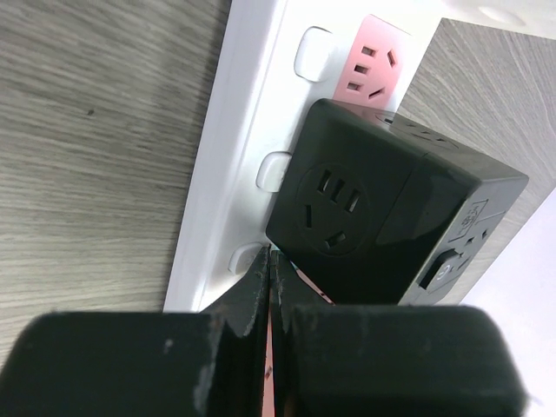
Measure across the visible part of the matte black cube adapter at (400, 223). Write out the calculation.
Physical size ≈ 7.4 cm
Endpoints: (287, 171), (473, 257)
Size in pixels = √((473 − 287)² + (257 − 171)²) = 205 px
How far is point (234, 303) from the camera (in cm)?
8.4
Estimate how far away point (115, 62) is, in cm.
10.2
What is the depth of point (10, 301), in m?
0.124
